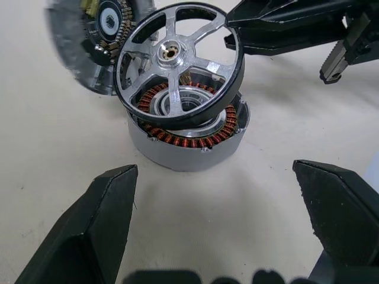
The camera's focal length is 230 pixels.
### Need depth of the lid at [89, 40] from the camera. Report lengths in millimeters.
About 121 mm.

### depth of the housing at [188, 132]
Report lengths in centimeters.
About 14.5 cm.

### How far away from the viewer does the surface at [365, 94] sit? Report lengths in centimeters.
About 23.0 cm.

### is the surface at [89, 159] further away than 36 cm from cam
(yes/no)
No.

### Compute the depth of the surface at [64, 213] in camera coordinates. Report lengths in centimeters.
About 6.8 cm.

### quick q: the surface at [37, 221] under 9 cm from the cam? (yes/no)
No.

